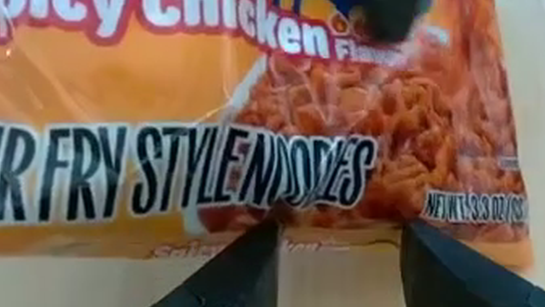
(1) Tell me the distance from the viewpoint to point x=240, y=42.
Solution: 9.2 centimetres
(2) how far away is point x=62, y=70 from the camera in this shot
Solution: 8.3 centimetres
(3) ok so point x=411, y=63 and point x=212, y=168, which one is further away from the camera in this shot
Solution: point x=411, y=63
